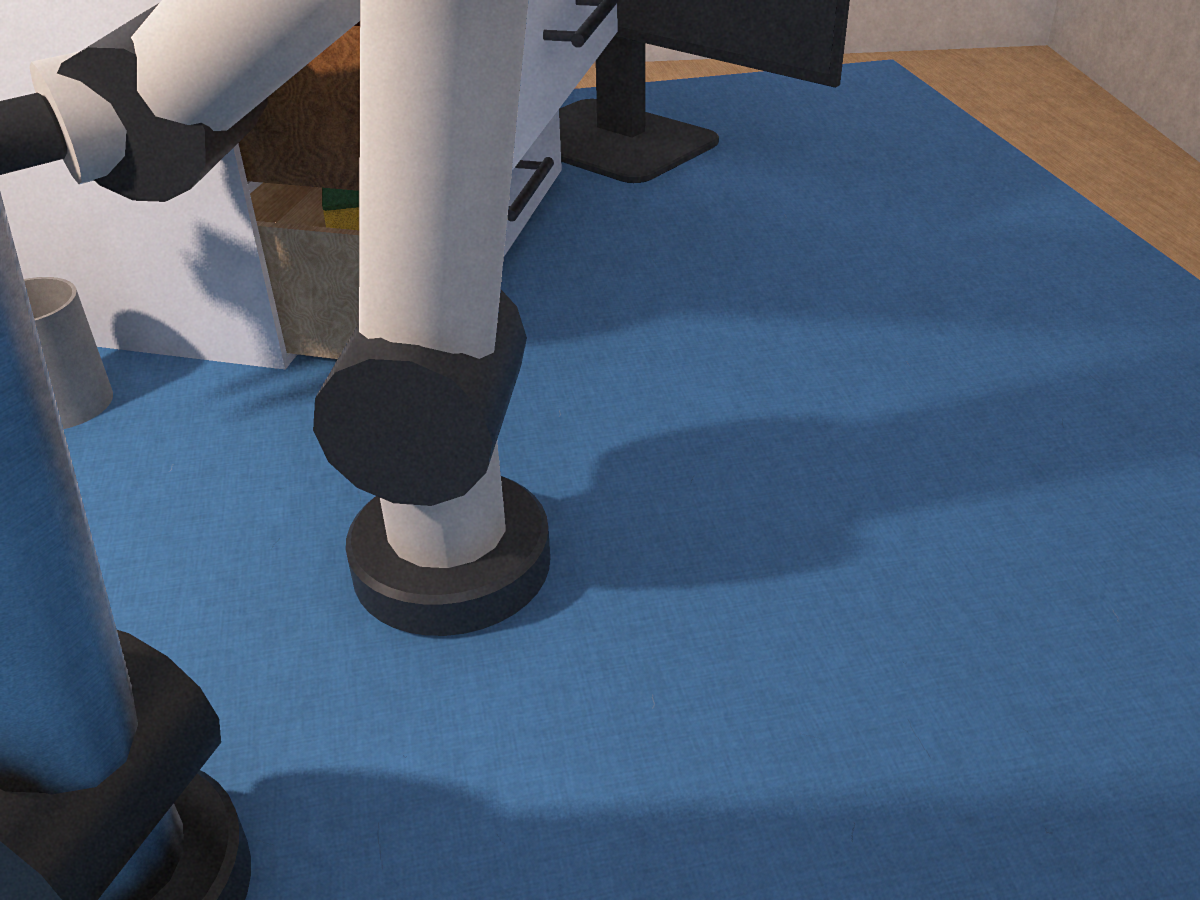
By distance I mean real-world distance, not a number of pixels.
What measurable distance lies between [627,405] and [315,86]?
1.076ft

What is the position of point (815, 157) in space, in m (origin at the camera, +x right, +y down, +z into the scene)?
(0.250, -0.339, 1.246)

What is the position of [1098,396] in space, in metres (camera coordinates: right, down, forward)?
(0.395, -0.042, 0.851)

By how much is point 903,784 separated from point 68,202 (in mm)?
750

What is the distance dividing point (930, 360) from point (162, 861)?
67.9cm

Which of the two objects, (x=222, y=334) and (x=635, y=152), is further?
(x=635, y=152)

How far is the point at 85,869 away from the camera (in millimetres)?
425

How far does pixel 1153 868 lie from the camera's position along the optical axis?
529 mm

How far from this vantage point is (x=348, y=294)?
86.1 cm

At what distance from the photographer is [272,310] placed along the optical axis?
2.866 feet

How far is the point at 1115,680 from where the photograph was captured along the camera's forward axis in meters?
0.623

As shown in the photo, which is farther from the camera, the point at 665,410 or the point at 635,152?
the point at 635,152

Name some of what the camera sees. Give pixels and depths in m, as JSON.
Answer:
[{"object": "monitor", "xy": [698, 30], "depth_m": 1.135}]

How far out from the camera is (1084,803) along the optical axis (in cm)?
55.9

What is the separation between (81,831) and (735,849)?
30.1 cm

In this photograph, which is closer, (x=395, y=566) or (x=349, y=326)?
(x=395, y=566)

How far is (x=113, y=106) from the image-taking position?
0.656 metres

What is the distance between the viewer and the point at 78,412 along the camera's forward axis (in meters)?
0.843
